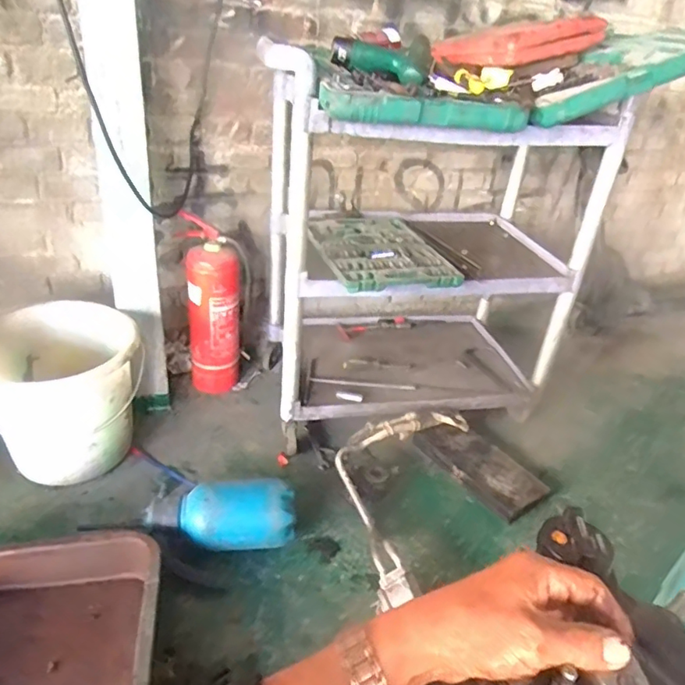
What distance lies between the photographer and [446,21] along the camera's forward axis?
1390mm

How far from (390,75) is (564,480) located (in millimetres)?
988

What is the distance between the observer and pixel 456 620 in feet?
1.014

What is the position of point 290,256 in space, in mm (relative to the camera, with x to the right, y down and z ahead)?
(-109, -181, 1158)

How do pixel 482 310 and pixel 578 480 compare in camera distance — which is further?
pixel 482 310

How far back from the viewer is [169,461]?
50.86 inches

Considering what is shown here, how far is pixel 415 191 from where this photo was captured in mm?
1626

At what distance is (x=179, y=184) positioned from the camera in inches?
54.50

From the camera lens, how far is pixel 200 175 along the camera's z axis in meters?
1.357

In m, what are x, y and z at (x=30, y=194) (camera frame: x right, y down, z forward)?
(-0.721, -0.341, 1.276)

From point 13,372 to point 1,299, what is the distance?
0.791 ft

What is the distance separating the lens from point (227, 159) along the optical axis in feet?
4.592

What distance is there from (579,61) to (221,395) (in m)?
1.147

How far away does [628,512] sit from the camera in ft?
4.178

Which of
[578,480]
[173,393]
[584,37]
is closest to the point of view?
[584,37]

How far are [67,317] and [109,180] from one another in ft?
1.028

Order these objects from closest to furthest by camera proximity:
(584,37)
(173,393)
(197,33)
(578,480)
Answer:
1. (584,37)
2. (197,33)
3. (578,480)
4. (173,393)

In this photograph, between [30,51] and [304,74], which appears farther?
[30,51]

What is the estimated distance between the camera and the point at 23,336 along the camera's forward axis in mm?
1167

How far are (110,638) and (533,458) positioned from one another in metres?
1.007

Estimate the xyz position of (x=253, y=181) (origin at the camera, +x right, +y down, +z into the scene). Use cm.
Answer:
(-22.9, -41.7, 143.2)

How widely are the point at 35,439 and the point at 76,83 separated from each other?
76.7 cm

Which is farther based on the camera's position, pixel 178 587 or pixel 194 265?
pixel 194 265
